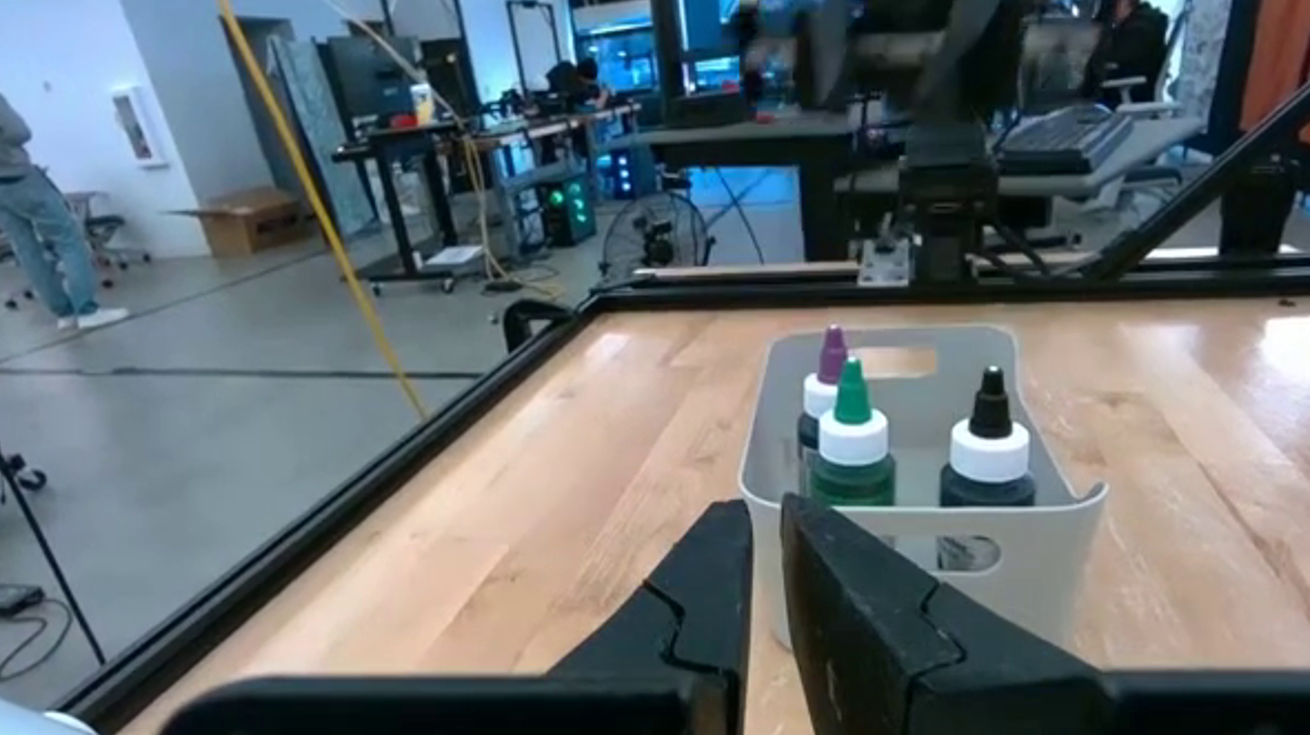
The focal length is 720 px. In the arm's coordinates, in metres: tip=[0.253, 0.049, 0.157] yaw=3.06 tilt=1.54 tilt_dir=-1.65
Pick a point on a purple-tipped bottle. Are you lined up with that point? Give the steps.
Purple-tipped bottle: pixel (815, 383)
Going straight down, the gripper lands: below the image
Offset right in the image ≈ 0.040 m
Offset up in the image ≈ 0.210 m
Image right, in the arm's axes = (cos(yaw), sin(yaw)) = (cos(3.06), sin(3.06)) = (-0.997, 0.082)
Image up, in the arm's axes = (-sin(yaw), cos(yaw)) = (-0.082, -0.997)
Move = offset right × image right + offset up × image up = 0.040 × (-0.997, 0.082) + 0.210 × (-0.082, -0.997) = (-0.057, -0.206) m
Target = tip + move = (0.253, 0.049) + (-0.057, -0.206) = (0.196, -0.157) m
Length of the move = √((-0.057)² + (-0.206)²) = 0.214 m
Lined up (within 0.02 m)? 0.214 ≥ 0.02, so no
